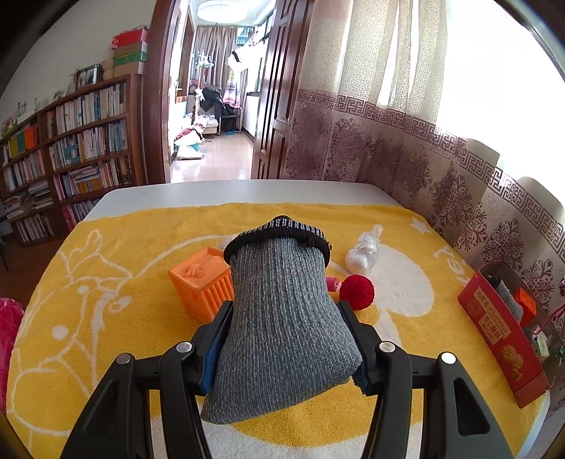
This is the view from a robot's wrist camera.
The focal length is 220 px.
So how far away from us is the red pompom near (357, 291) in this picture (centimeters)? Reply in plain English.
The distance from the camera to the red pompom near (357, 291) is 21.7 cm.
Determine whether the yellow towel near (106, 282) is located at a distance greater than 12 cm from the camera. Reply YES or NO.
YES.
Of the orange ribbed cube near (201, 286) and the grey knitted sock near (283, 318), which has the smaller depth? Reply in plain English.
Depth-wise, of the orange ribbed cube near (201, 286) and the grey knitted sock near (283, 318), the nearer is the grey knitted sock.
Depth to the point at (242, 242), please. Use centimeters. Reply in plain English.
Along the camera's viewing axis, the point at (242, 242) is 11.2 cm out.
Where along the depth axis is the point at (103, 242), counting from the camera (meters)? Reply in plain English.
From the lens, the point at (103, 242) is about 0.258 m away.
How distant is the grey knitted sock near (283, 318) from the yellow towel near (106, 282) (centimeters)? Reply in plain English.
Going straight from the yellow towel near (106, 282) to the grey knitted sock near (283, 318) covers 26.0 cm.
